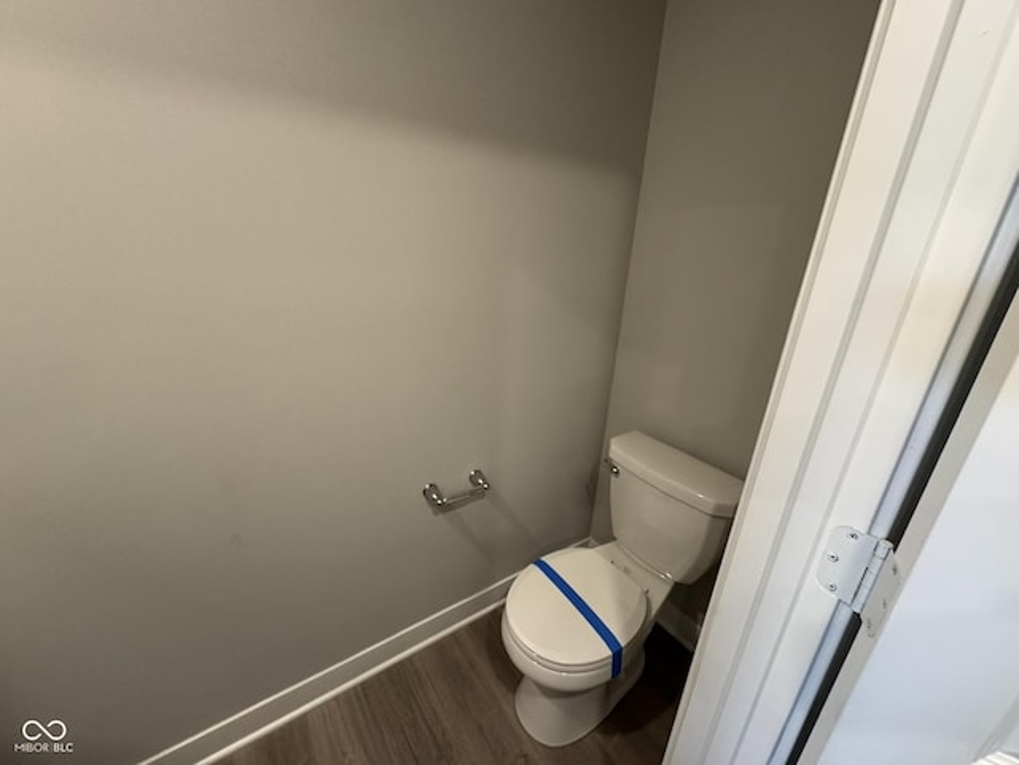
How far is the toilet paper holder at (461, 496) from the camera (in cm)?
144.9
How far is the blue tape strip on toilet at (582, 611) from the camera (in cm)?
127.1
